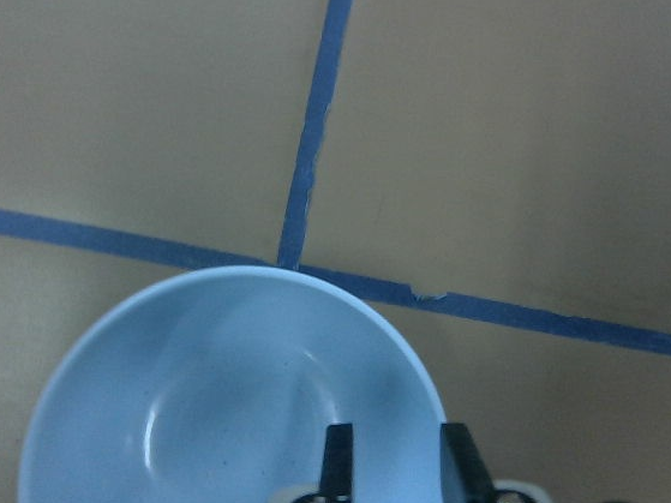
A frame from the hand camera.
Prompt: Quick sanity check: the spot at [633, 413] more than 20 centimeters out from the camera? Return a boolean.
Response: True

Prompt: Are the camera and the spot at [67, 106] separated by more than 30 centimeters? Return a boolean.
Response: False

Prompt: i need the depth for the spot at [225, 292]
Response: 20.8 centimeters

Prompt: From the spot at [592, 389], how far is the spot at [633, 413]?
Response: 2.2 centimeters

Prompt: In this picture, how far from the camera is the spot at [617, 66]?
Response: 23.3 centimeters

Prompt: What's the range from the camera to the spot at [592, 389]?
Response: 23.8 centimeters

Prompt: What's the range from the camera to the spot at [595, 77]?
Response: 23.3 centimeters

